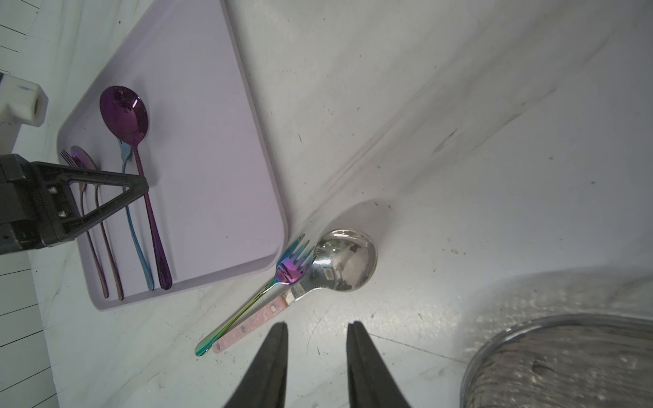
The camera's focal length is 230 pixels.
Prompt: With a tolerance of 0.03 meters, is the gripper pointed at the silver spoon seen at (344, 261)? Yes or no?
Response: yes

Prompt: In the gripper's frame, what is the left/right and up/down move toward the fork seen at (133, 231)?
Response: You'd move 0.241 meters left and 0.073 meters down.

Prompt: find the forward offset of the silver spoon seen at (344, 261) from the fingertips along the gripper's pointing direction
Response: About 0.055 meters, forward only.

